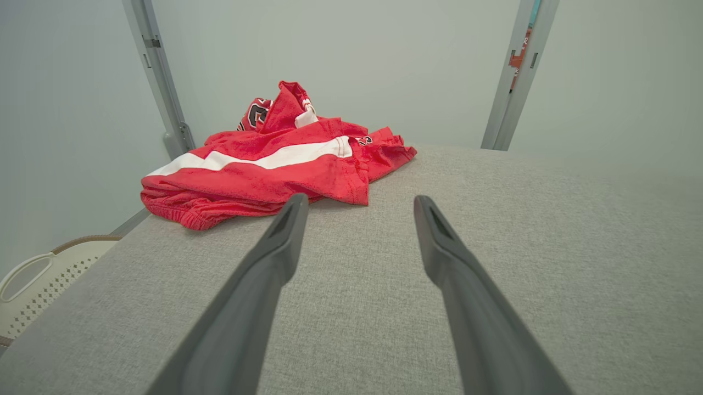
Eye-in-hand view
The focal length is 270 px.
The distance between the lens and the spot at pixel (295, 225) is 8.9 cm.
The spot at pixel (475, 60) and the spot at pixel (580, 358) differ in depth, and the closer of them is the spot at pixel (580, 358).
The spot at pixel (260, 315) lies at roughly 6.7 cm from the camera.
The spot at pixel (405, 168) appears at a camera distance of 38.0 cm.
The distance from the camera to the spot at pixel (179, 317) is 20.2 cm.
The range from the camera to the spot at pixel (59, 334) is 19.4 cm.
